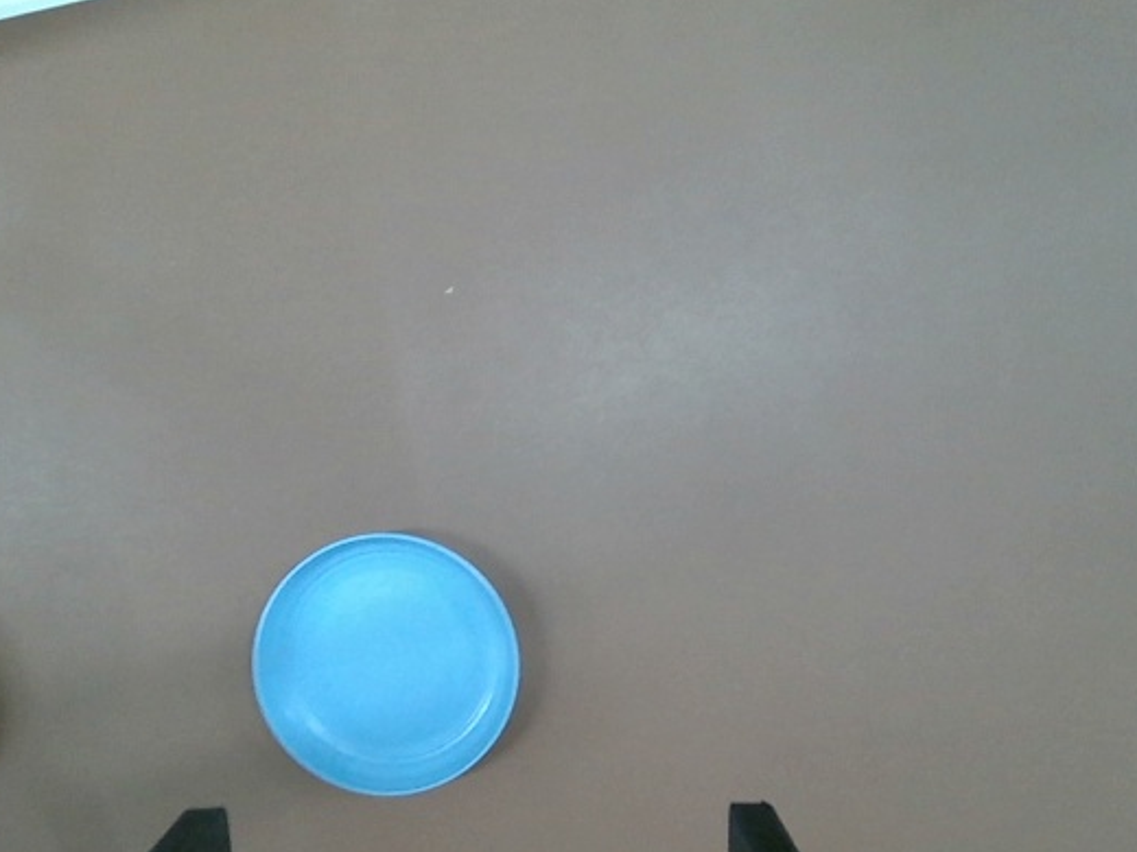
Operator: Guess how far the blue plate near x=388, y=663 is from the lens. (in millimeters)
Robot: 637
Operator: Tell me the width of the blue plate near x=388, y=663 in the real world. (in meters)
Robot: 0.195
